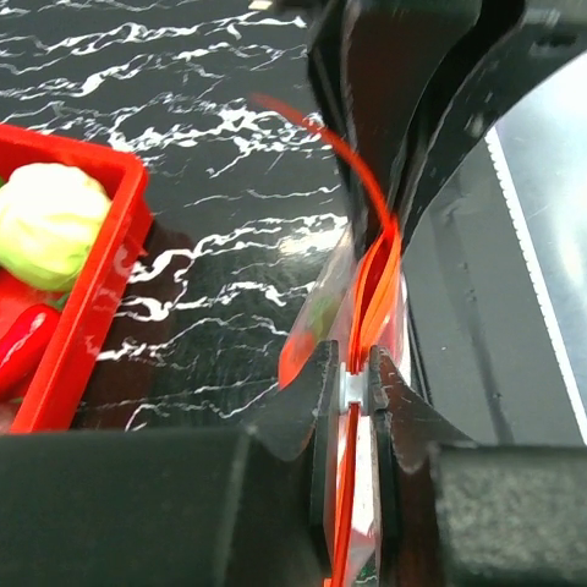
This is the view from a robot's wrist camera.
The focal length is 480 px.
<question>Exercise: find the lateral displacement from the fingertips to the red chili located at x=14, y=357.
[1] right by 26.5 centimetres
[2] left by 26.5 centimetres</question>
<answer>[2]</answer>
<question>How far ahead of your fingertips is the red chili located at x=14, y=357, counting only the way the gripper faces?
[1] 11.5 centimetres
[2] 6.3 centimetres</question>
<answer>[1]</answer>
